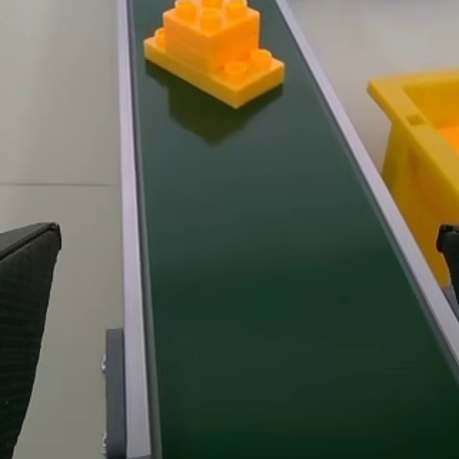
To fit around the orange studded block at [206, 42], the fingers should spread 5.6 cm.
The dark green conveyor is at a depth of 13.3 cm.
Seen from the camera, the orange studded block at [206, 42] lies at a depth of 22.6 cm.
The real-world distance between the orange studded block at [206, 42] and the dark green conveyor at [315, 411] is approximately 14.8 cm.
